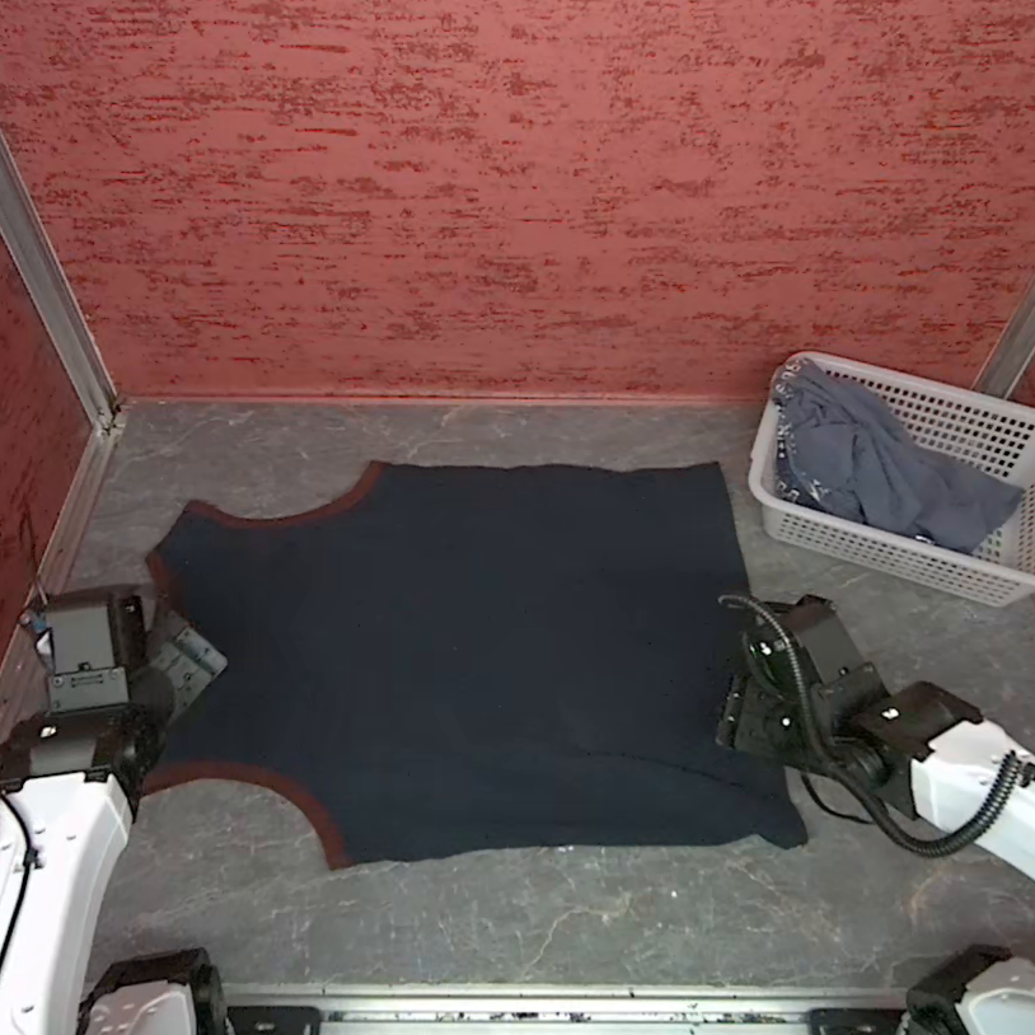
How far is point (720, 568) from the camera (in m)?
1.071
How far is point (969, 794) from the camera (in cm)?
56.1
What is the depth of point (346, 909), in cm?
83.0
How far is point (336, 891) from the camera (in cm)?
84.3
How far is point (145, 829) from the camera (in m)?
0.880
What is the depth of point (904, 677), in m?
0.992
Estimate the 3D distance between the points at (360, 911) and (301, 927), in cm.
5.2
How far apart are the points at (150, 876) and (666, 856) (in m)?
0.478
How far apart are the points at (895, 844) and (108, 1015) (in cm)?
51.8
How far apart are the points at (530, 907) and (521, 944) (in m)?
0.032
